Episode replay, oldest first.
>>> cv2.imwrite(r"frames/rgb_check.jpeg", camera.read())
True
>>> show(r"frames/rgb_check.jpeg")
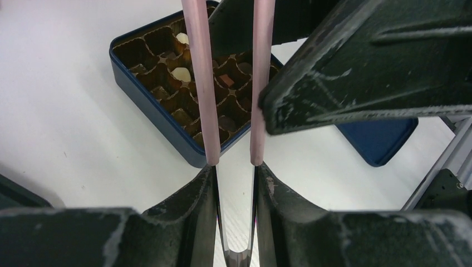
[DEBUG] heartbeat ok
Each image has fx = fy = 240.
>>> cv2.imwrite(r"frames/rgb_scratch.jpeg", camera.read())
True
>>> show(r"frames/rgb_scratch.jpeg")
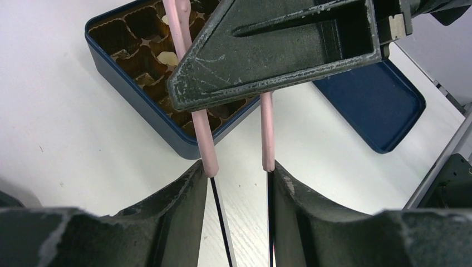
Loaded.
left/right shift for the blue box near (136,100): left: 0.109 m
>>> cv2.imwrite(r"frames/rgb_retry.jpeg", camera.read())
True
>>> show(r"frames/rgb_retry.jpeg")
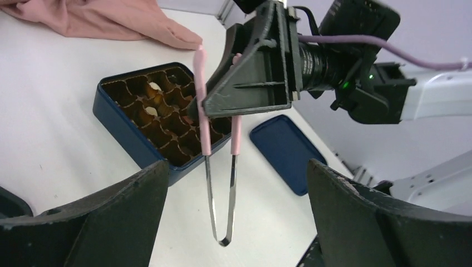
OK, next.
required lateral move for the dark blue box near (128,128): left
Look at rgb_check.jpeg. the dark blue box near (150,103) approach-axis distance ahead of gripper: 0.119 m
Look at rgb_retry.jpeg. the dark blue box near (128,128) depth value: 0.336 m
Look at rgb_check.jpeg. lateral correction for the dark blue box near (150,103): left
